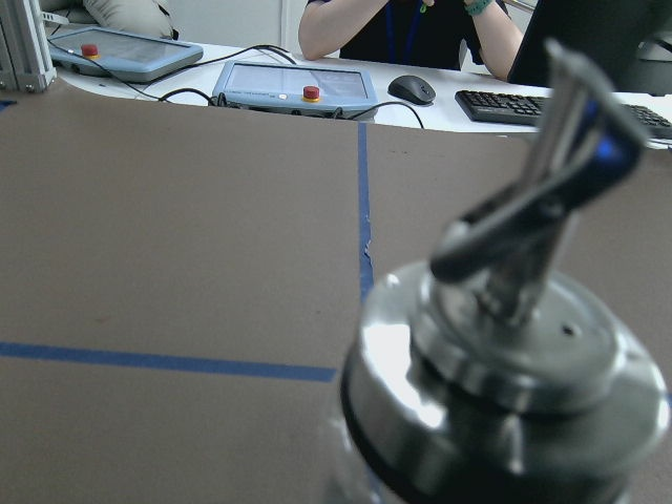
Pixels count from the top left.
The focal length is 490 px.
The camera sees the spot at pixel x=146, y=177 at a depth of 0.443m.
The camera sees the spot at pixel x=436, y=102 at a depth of 1.017m.
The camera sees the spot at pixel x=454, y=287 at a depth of 0.080m.
